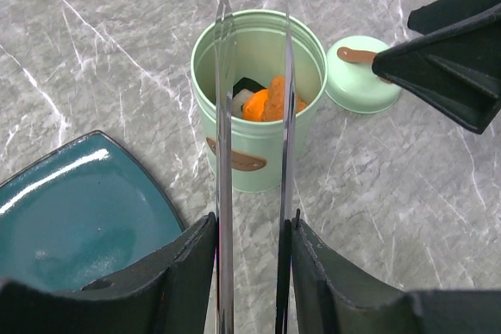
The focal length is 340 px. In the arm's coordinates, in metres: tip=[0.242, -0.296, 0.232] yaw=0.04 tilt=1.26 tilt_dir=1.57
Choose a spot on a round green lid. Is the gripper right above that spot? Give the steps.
Round green lid: at (363, 73)
Where the gripper would land: (238, 278)
Offset right in the image ≈ 0.144 m
Offset up in the image ≈ 0.245 m
Image right, in the arm's axes = (cos(yaw), sin(yaw)) = (cos(0.04), sin(0.04)) = (0.999, 0.040)
Image up, in the arm's axes = (-sin(yaw), cos(yaw)) = (-0.040, 0.999)
Move = offset right * image right + offset up * image up = 0.144 * (0.999, 0.040) + 0.245 * (-0.040, 0.999) = (0.134, 0.251) m
New position = tip + move = (0.242, -0.296) + (0.134, 0.251) = (0.376, -0.045) m
Length of the move = sqrt(0.134^2 + 0.251^2) = 0.285 m
Lined up (within 0.02 m)? 0.285 >= 0.02, so no
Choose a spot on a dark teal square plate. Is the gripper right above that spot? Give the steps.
Dark teal square plate: at (69, 208)
Where the gripper would land: (238, 278)
Offset right in the image ≈ -0.176 m
Offset up in the image ≈ 0.063 m
Image right, in the arm's axes = (cos(yaw), sin(yaw)) = (cos(0.04), sin(0.04)) = (0.999, 0.040)
Image up, in the arm's axes = (-sin(yaw), cos(yaw)) = (-0.040, 0.999)
Move = offset right * image right + offset up * image up = -0.176 * (0.999, 0.040) + 0.063 * (-0.040, 0.999) = (-0.178, 0.056) m
New position = tip + move = (0.242, -0.296) + (-0.178, 0.056) = (0.064, -0.240) m
Length of the move = sqrt((-0.178)^2 + 0.056^2) = 0.187 m
Lined up (within 0.02 m)? 0.187 >= 0.02, so no
